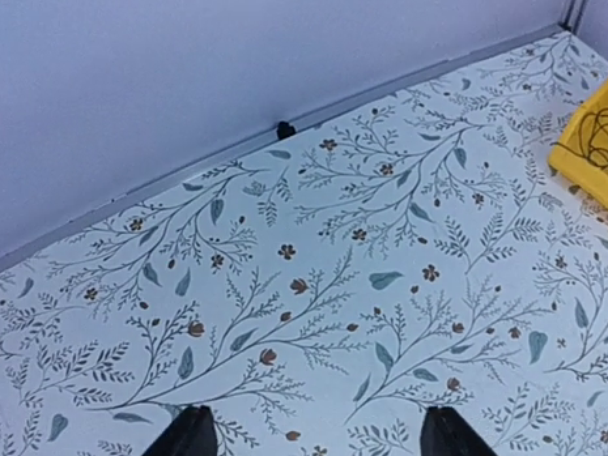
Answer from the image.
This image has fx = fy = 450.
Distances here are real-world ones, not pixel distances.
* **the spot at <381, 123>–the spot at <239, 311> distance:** 279 mm
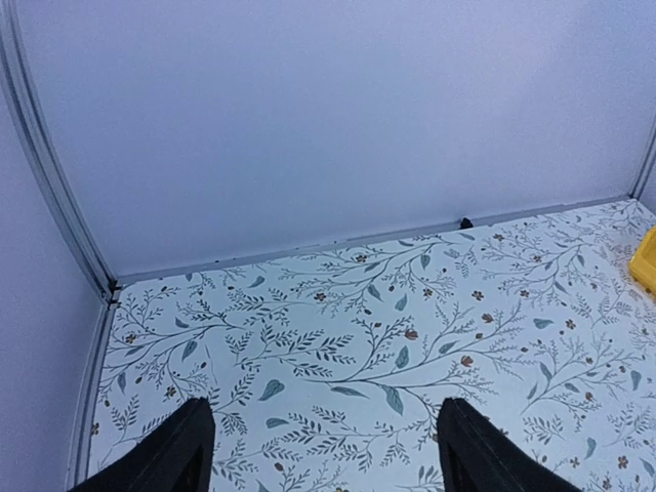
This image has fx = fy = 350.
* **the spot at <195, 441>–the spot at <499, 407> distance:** 345 mm
